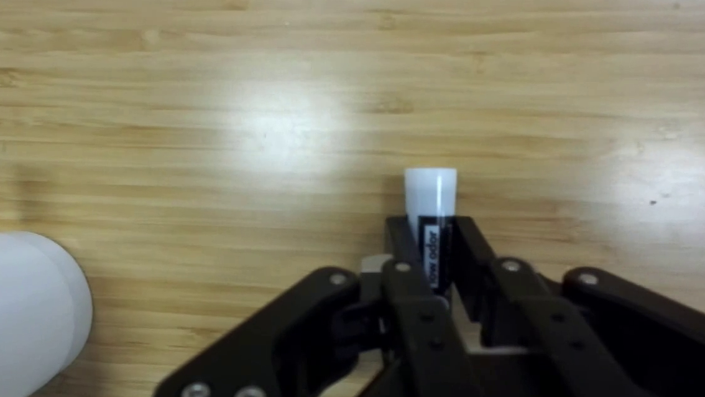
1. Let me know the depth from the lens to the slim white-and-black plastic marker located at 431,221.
15.7 centimetres
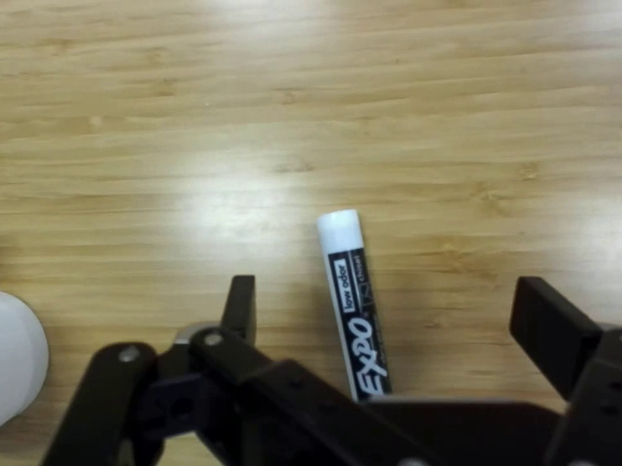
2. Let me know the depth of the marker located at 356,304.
19.3 centimetres
